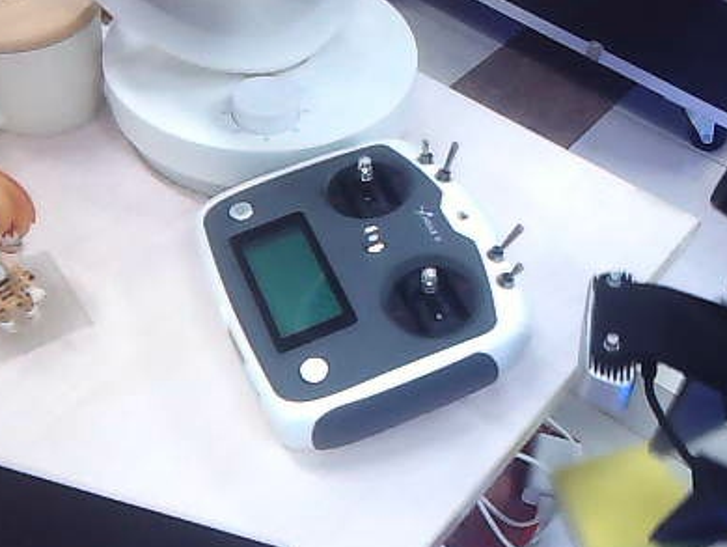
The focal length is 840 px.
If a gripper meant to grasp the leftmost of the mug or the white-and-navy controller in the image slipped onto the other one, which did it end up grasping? the white-and-navy controller
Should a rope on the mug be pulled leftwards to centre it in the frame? no
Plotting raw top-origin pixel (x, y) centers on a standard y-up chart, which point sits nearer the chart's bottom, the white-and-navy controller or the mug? the mug
